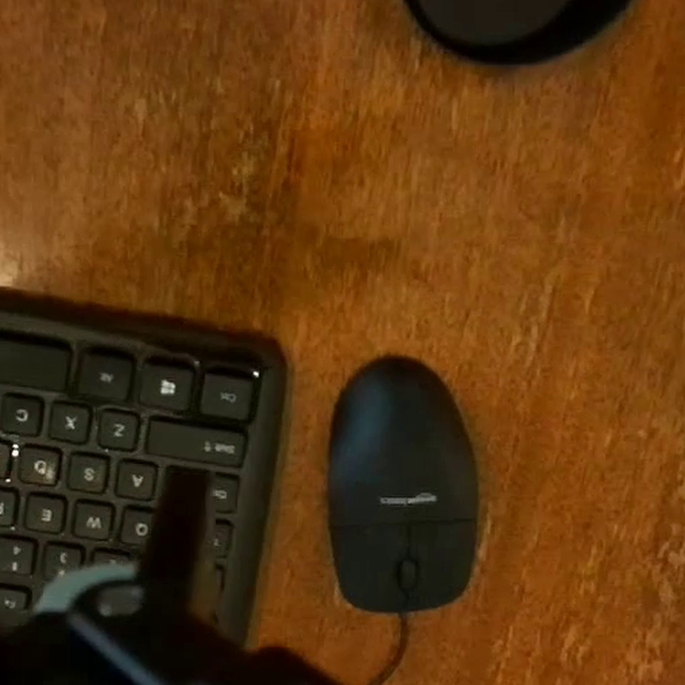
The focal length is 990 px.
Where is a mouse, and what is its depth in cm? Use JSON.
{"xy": [402, 468], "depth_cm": 39.1}
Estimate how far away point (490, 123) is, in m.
0.382
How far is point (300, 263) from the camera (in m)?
0.393
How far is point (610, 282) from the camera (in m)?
0.401
